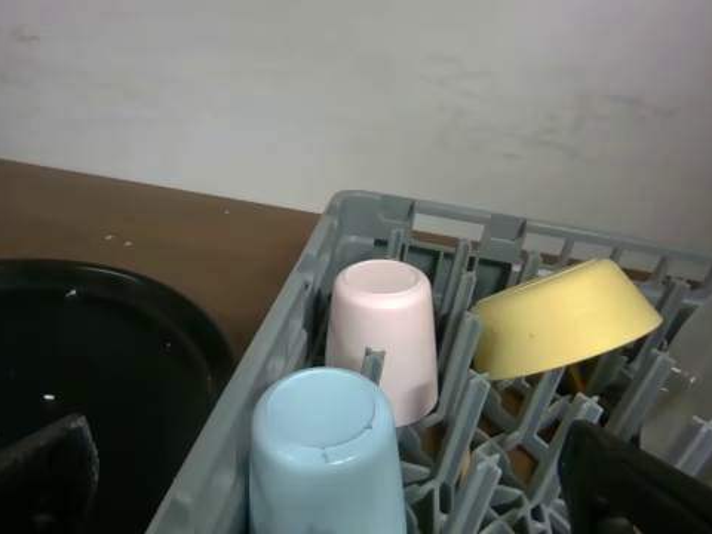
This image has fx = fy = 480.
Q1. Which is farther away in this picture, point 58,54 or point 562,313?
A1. point 58,54

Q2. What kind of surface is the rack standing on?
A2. It is standing on a brown surface that looks like a tabletop, next to a pale wall.

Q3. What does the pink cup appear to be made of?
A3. The pink cup appears to be made of plastic.

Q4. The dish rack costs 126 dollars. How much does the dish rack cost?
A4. The dish rack costs 126 dollars.

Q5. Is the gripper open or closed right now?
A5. The gripper is open, with its dark fingers spread apart at the two sides of the view.

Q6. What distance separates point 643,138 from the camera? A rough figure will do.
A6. 550 millimeters

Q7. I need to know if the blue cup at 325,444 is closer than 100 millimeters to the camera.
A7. no

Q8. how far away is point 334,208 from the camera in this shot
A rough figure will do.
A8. 398 millimeters

